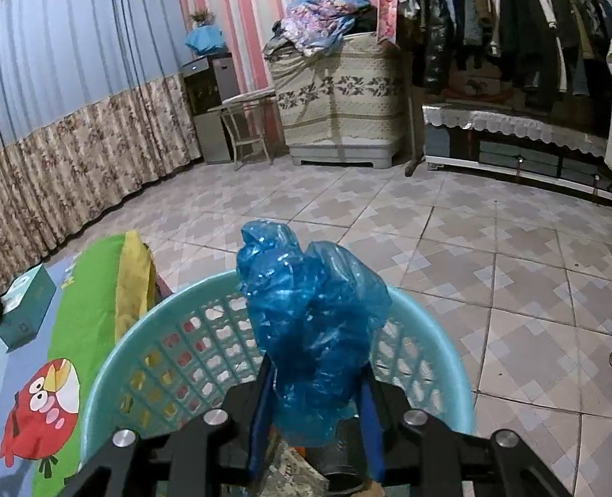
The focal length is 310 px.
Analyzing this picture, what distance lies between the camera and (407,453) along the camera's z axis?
0.201 ft

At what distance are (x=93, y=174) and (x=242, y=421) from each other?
2.741m

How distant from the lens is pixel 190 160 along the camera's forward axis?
2.845 metres

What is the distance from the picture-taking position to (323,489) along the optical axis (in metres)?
0.211

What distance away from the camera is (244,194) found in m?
1.878

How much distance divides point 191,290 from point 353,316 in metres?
0.183

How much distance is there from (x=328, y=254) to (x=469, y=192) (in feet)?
5.286

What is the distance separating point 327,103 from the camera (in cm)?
178.2

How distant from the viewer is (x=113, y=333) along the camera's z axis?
26.0 centimetres

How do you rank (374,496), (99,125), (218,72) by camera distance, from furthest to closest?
1. (218,72)
2. (99,125)
3. (374,496)

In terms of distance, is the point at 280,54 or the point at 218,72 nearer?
the point at 280,54

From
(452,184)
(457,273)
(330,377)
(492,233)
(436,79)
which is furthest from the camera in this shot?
(452,184)

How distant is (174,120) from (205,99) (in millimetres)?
372

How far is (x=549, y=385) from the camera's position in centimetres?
53.4

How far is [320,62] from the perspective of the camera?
164.1cm

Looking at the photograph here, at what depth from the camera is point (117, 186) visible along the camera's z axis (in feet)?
7.535

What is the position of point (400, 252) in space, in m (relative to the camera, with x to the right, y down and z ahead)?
(0.345, 0.009, 1.100)

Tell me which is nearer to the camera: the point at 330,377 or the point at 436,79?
the point at 330,377

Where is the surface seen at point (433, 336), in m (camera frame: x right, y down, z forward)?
(0.076, 0.052, 0.169)

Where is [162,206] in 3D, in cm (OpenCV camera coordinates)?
(-103.8, -32.3, 206.5)

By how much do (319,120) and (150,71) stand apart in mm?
1734

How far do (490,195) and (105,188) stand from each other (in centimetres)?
278.0

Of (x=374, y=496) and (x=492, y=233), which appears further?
(x=492, y=233)
